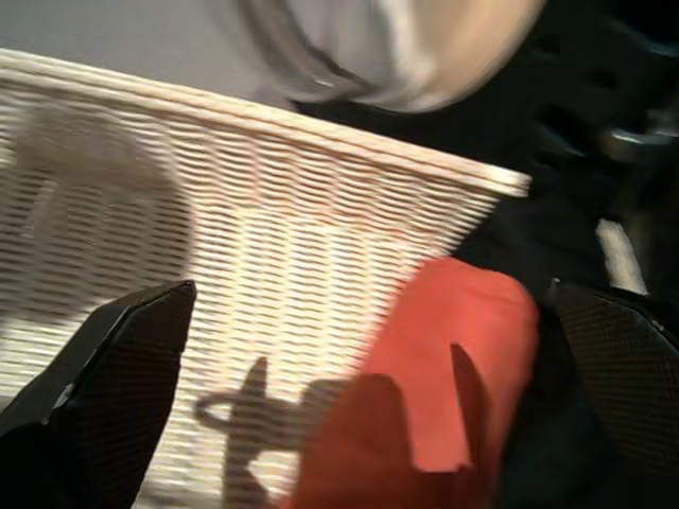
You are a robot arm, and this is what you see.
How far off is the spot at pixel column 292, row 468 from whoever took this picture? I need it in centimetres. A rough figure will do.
around 19 cm
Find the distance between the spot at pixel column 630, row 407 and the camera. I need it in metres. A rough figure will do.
around 0.08 m
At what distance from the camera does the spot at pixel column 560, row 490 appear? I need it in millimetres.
around 164 mm
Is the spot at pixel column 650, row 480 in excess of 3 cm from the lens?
yes
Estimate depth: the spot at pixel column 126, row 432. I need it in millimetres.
around 72 mm
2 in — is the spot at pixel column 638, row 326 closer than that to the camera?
no
